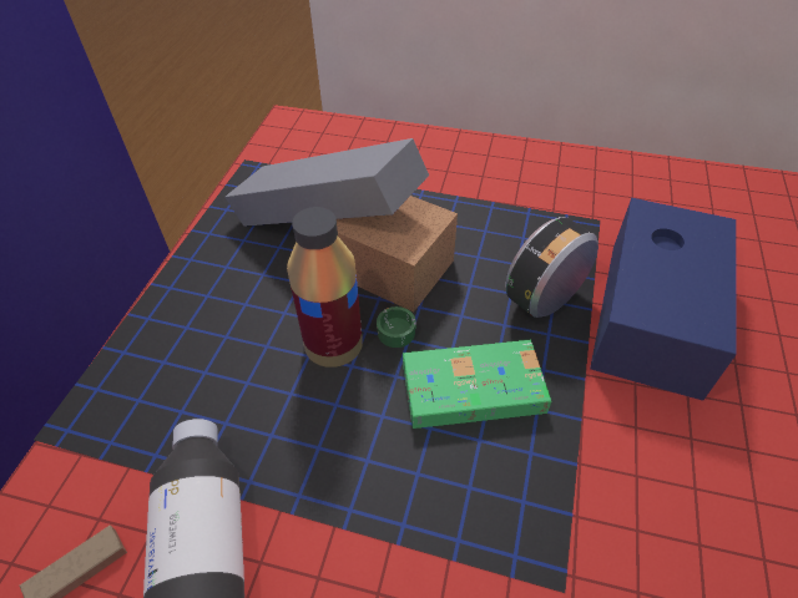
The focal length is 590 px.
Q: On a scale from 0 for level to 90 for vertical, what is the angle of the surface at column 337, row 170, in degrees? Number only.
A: 28
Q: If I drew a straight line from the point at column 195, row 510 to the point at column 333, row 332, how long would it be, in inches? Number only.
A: 6.3
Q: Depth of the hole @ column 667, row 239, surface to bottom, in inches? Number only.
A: 0.4
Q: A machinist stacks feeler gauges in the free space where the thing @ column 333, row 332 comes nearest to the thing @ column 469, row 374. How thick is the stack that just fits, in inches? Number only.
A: 1.6
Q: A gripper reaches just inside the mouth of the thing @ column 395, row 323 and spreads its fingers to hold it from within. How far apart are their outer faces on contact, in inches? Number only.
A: 1.1
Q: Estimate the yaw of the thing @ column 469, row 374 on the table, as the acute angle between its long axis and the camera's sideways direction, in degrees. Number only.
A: 7
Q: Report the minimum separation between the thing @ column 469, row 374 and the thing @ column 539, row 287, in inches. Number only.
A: 0.9
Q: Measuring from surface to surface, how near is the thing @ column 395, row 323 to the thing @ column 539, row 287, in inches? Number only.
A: 3.2
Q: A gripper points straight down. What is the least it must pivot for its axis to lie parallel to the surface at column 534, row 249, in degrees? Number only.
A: 54
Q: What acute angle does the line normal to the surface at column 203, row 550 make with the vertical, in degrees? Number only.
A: 25
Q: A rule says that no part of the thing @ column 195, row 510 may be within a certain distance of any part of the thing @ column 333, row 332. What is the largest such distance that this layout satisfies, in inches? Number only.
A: 3.8
